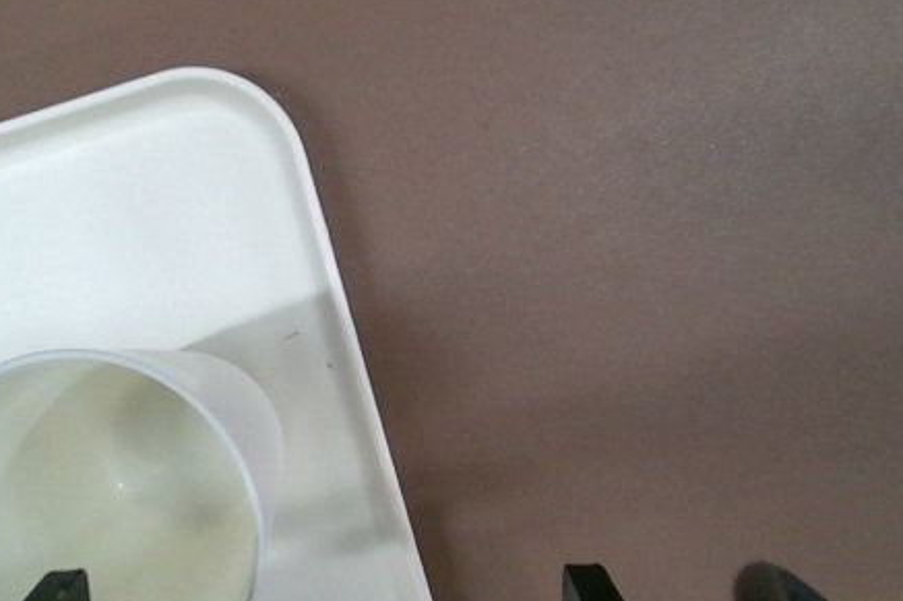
Which border of the image, left or right, is nearer to the cup at (129, 465)?

Left.

Compared with the left side of the image, does the right side show less or more of the cup at (129, 465)?

Less.

